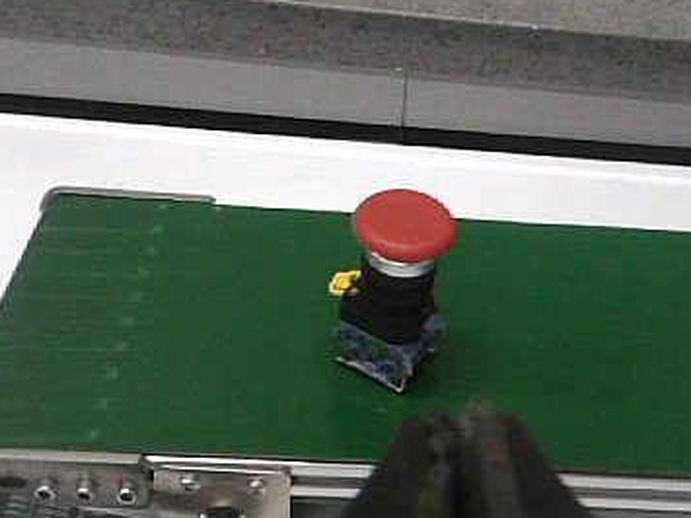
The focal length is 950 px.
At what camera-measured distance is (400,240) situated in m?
0.338

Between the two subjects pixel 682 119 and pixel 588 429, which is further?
pixel 682 119

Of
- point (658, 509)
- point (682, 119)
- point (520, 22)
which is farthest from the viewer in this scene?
point (682, 119)

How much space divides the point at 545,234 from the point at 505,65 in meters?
0.172

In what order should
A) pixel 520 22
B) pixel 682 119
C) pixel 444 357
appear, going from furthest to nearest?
pixel 682 119 > pixel 520 22 > pixel 444 357

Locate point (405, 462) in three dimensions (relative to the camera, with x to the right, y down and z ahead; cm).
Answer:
(0.6, 2.2, 10.2)

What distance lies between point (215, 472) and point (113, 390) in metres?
0.055

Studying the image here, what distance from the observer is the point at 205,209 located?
46.6 centimetres

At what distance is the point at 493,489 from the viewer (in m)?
0.094

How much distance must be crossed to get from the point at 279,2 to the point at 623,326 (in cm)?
29.1

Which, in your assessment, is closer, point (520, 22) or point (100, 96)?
point (520, 22)

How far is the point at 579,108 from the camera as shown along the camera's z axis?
2.005 ft

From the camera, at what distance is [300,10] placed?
1.888 feet

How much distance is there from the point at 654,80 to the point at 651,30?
0.033m

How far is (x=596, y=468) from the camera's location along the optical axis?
35.7cm

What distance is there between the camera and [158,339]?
0.403 meters

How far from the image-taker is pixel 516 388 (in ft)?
1.265

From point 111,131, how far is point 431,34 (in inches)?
8.40

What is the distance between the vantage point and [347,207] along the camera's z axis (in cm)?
58.3

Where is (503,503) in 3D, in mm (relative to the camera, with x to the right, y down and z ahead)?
(15, 24, 91)

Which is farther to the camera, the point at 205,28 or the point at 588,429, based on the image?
the point at 205,28

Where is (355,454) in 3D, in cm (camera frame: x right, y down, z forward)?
(0.4, 7.3, 36.0)

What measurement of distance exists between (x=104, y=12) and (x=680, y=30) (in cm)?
34.9
